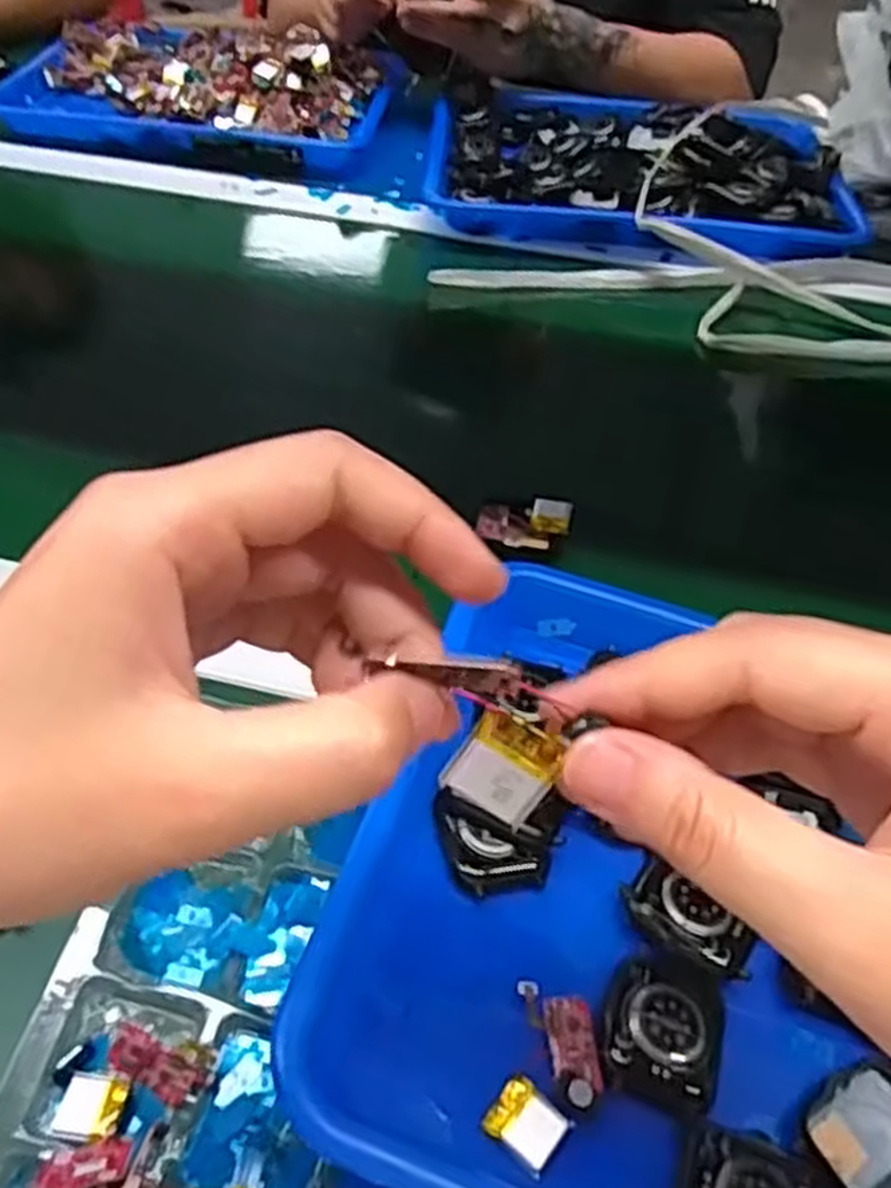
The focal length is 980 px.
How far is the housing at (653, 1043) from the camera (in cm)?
31.0
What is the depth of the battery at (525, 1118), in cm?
29.0
